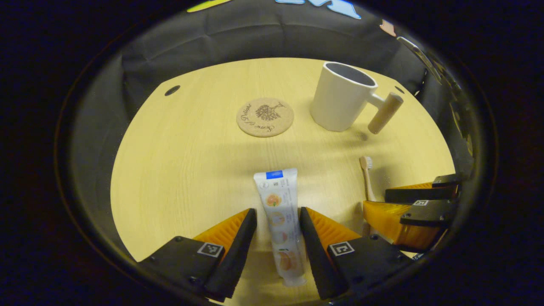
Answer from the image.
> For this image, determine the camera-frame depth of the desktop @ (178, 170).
approximately 16.1 cm
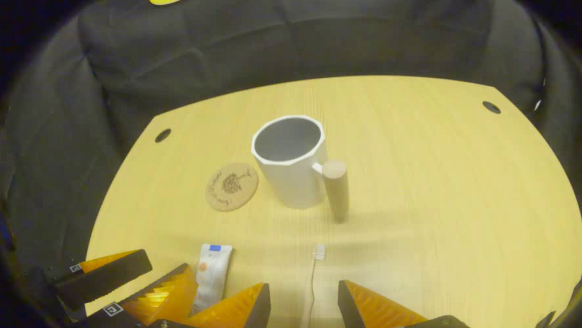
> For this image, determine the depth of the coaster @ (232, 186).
approximately 31.1 cm
